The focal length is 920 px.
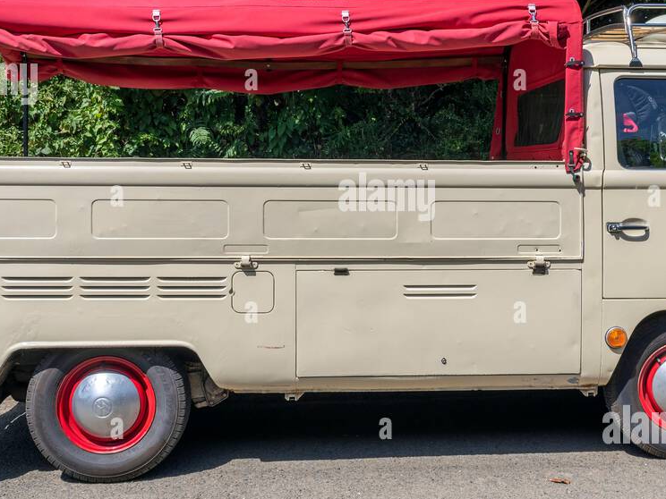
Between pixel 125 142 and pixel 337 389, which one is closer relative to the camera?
pixel 337 389

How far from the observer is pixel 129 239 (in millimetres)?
5132

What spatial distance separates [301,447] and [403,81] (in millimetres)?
2898

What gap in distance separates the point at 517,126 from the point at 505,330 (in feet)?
6.83

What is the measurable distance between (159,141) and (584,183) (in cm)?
584

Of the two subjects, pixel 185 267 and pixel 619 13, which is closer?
pixel 185 267

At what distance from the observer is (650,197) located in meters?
5.26

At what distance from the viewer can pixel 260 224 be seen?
17.0 feet

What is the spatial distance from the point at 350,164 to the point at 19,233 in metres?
1.84

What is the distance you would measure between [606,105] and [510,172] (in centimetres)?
72

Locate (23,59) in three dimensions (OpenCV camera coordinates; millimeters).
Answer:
(-2100, -1296, 6408)

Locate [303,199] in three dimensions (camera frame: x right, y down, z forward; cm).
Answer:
(-16, -28, 516)

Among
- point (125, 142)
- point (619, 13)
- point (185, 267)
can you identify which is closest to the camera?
point (185, 267)

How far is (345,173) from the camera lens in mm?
5168

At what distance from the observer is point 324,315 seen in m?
5.22

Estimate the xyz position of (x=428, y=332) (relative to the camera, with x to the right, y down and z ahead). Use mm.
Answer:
(543, 471, 5233)

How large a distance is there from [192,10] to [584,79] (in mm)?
2294

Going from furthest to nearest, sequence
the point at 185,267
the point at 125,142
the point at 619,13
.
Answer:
the point at 125,142 > the point at 619,13 > the point at 185,267

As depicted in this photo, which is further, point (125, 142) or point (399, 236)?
point (125, 142)

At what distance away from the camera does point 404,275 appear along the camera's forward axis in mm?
5210

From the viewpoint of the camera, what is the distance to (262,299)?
17.0 feet

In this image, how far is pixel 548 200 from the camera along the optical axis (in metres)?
5.22

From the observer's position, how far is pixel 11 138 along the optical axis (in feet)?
31.8
